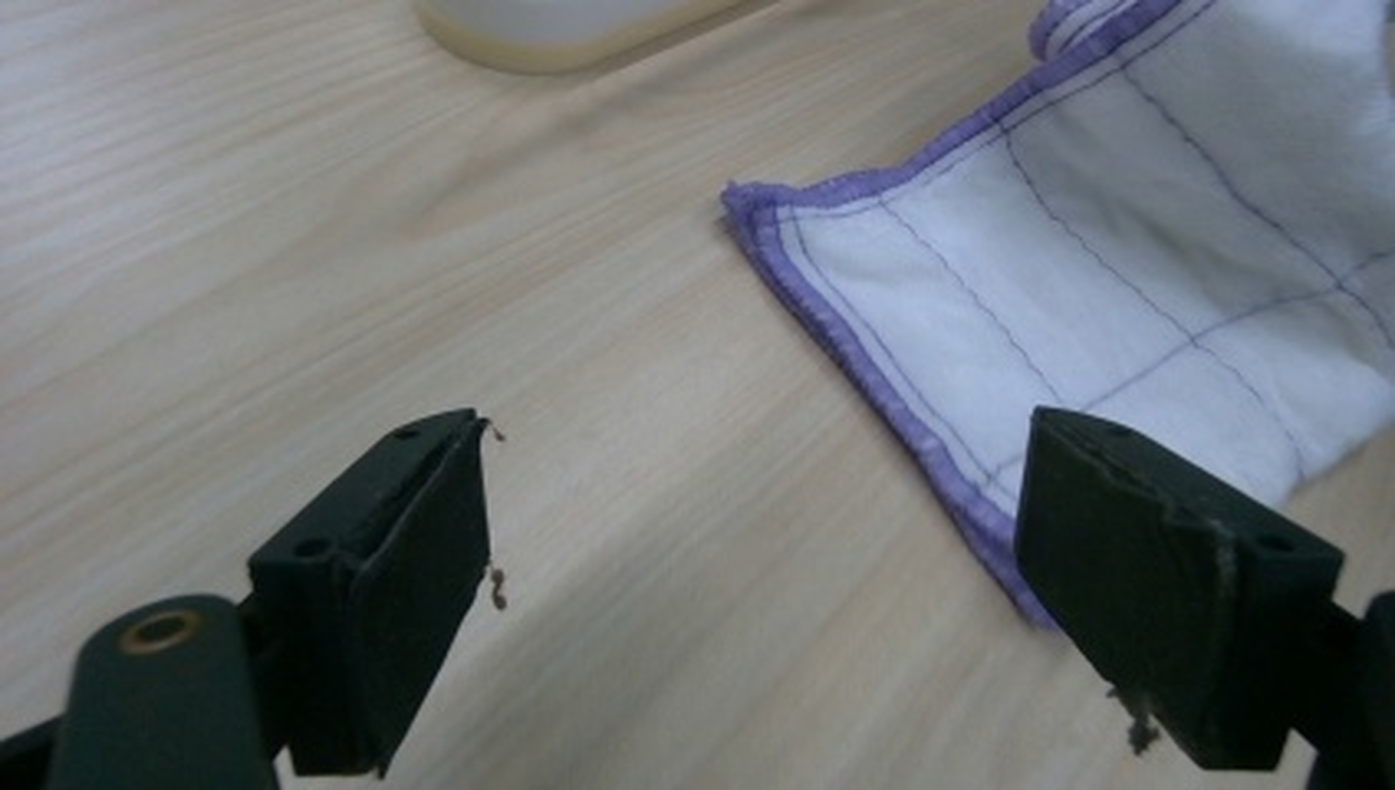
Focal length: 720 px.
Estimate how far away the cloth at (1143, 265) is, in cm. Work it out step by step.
Real size ≈ 14.0 cm
Edges: (1034, 74), (1278, 502)
Size in the image = √((1278 - 1034)² + (502 - 74)²) = 493 px
Depth = focal length · real size / size in the image = 720 · 14.0 / 493 = 20.4 cm
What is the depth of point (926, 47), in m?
0.270
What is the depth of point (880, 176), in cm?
21.2
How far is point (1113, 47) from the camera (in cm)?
20.8
